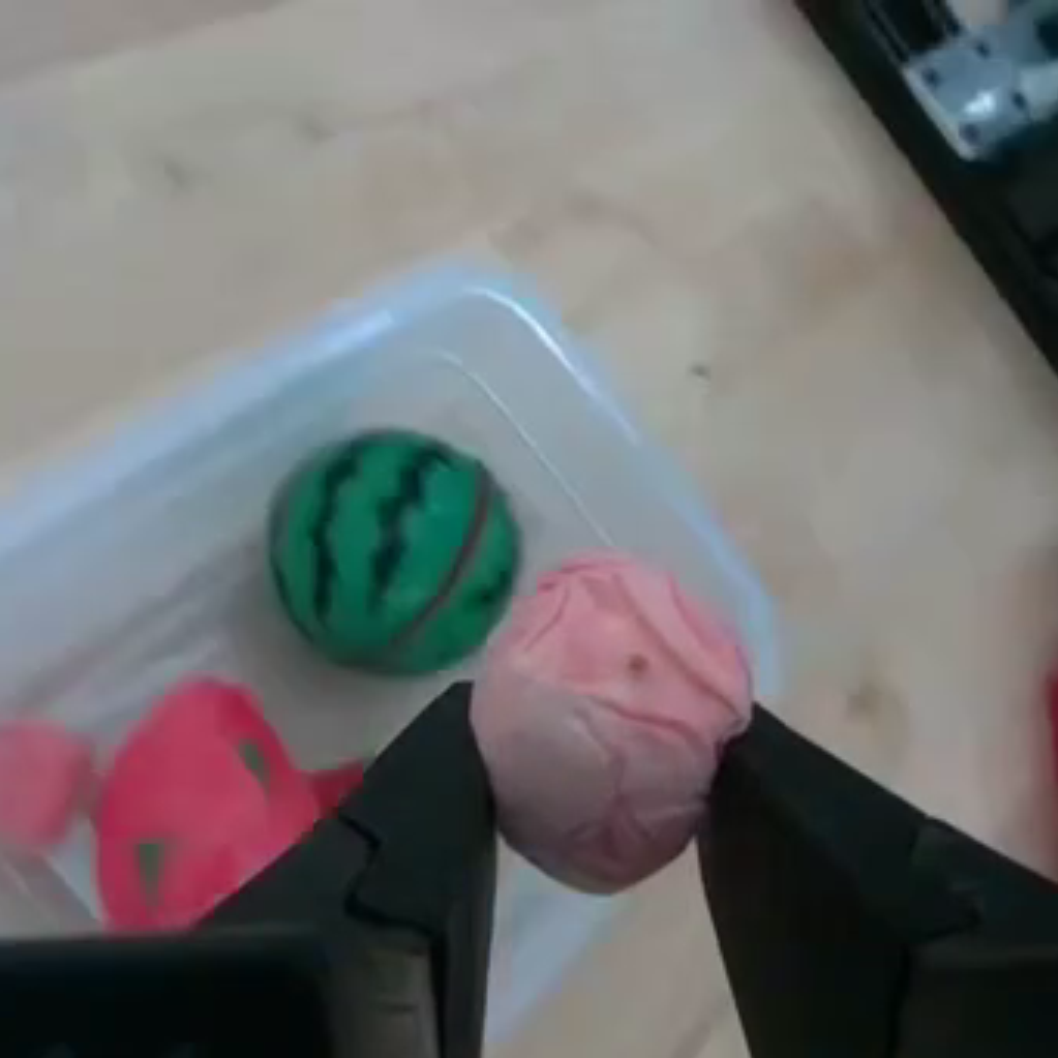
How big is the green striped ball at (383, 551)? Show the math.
True size ≈ 5.7 cm
Edge pixels: (272, 543), (519, 561)
Apparent size = √((519 − 272)² + (561 − 543)²) = 248 px
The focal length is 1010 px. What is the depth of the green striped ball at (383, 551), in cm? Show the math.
Distance from the camera = focal length × true size ÷ apparent size = 1010 × 5.7 ÷ 248 = 23.2 cm
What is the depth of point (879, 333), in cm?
41.3
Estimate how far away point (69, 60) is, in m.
0.28
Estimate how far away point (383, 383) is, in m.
0.24
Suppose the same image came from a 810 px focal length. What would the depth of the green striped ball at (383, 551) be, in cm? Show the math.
Distance from the camera = focal length × true size ÷ apparent size = 810 × 5.7 ÷ 248 = 18.6 cm
